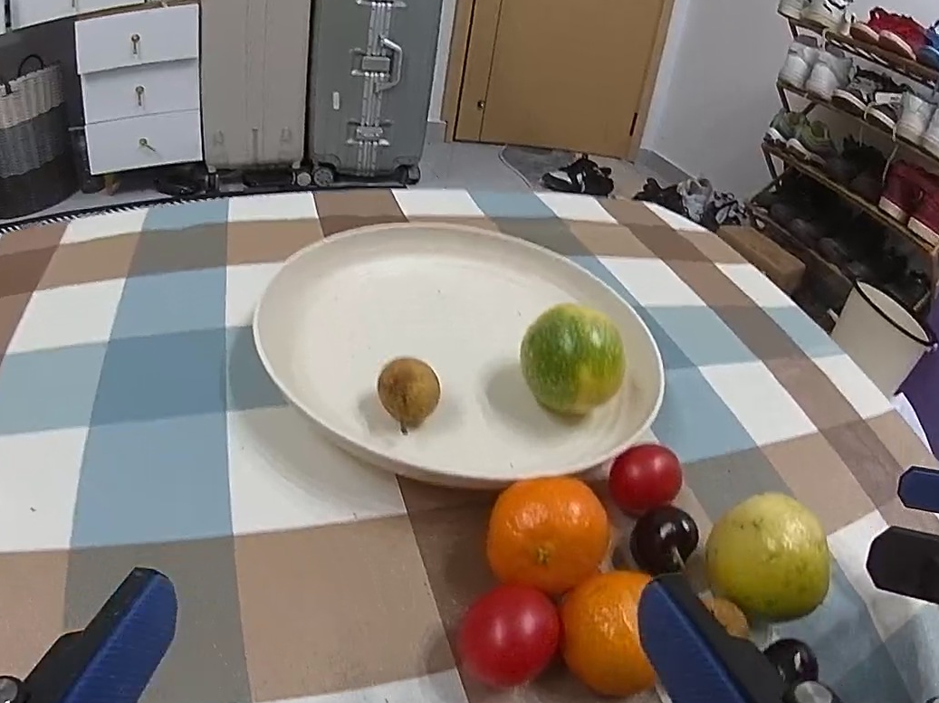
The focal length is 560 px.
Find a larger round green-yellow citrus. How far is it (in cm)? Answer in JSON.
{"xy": [571, 358], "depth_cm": 22.0}
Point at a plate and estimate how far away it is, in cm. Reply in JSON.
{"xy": [331, 299], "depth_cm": 29.7}
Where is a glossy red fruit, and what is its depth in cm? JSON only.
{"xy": [510, 634], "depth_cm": 14.8}
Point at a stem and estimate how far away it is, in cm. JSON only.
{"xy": [404, 426], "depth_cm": 23.3}
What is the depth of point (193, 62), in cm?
124.2
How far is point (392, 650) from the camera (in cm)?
17.1
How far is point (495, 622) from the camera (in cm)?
15.1
